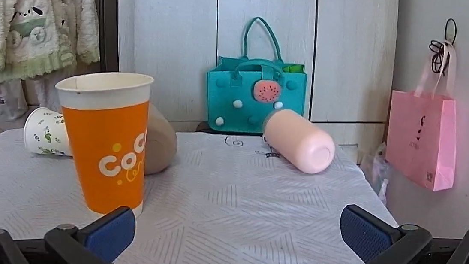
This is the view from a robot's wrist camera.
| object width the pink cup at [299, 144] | 6 cm |
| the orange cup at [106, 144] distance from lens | 26 cm |
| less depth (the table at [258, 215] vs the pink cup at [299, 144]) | the table |
